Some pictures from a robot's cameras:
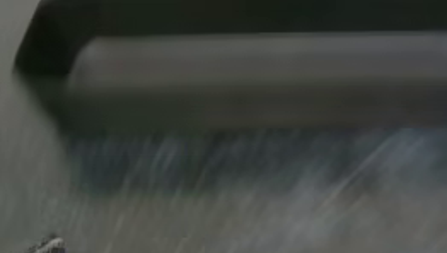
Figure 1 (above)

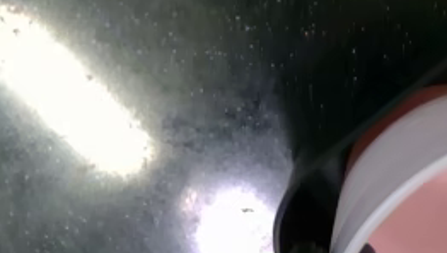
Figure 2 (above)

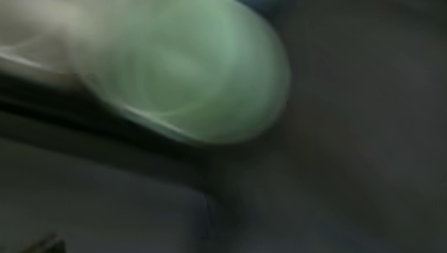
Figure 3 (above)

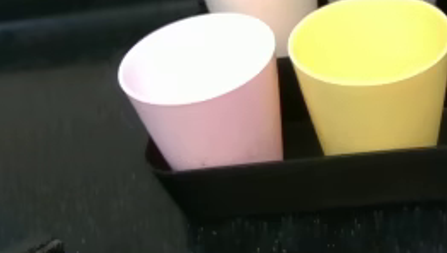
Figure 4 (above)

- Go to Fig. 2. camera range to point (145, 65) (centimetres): 15.9
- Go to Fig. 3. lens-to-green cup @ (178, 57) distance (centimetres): 33.1
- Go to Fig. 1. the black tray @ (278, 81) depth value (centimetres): 28.0
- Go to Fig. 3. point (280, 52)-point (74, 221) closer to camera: point (74, 221)
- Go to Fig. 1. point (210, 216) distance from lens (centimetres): 27.2
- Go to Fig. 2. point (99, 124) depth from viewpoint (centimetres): 16.4
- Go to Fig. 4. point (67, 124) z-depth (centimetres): 42.0
